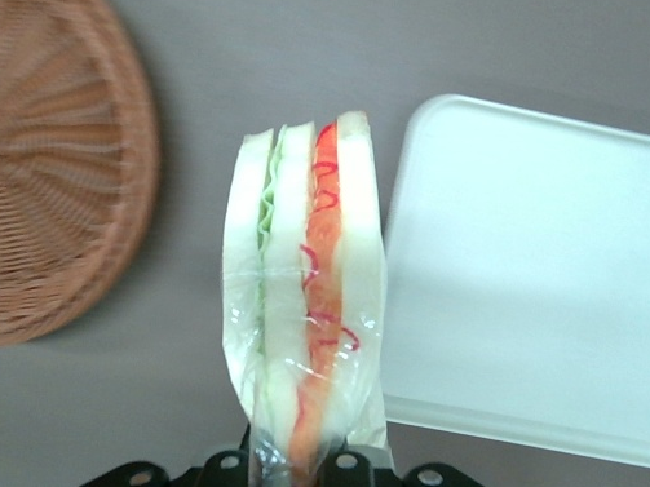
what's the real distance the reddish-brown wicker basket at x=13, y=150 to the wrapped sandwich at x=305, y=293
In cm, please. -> 35 cm.
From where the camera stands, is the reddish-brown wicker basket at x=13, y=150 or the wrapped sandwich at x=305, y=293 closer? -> The wrapped sandwich.
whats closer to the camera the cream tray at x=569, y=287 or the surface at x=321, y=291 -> The surface at x=321, y=291.
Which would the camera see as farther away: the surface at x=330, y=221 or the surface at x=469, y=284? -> The surface at x=469, y=284.
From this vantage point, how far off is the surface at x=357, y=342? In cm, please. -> 13 cm.
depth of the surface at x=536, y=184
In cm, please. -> 38 cm.
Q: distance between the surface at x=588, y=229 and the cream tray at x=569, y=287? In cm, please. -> 5 cm.
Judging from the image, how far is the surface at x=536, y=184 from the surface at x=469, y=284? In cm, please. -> 9 cm.
